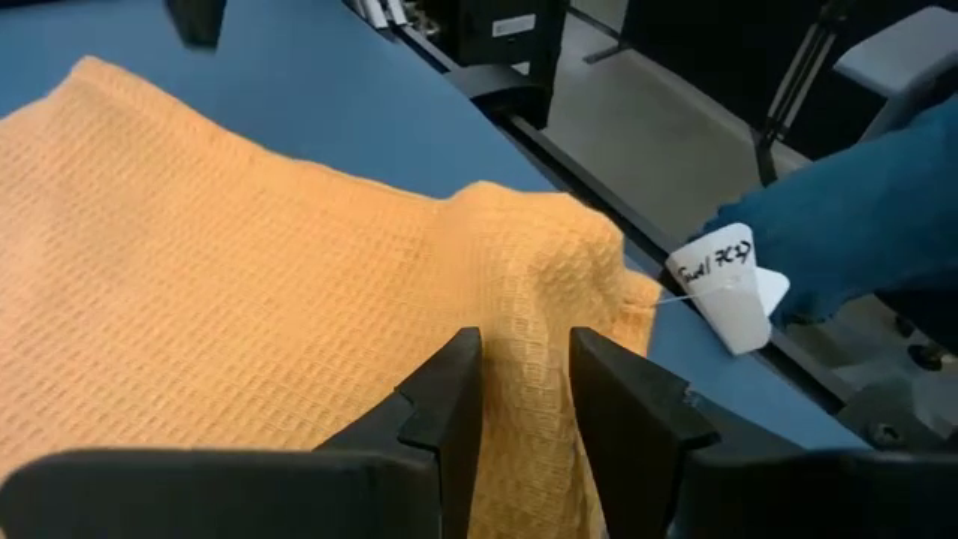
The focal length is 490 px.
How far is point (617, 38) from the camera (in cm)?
220.3
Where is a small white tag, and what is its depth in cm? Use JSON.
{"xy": [731, 285], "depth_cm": 12.5}
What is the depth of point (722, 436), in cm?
6.1
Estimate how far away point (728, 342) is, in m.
0.125
